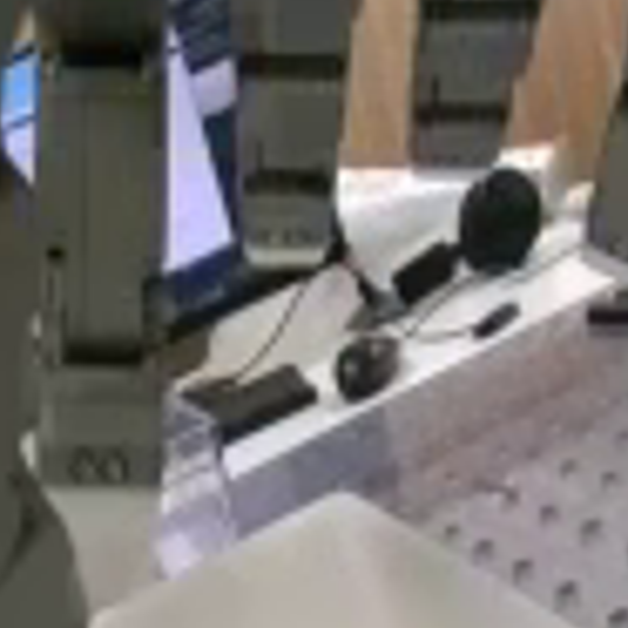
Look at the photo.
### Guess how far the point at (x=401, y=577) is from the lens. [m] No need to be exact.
The depth is 0.16 metres.

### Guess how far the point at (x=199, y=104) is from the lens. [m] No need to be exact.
The depth is 1.15 metres.

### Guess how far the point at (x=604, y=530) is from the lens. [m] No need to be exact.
The depth is 0.28 metres.

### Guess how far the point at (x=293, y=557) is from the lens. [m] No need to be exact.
The depth is 0.18 metres.

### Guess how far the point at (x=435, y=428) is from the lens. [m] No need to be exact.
The depth is 0.45 metres.

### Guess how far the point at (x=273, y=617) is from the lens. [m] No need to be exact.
The depth is 0.18 metres.

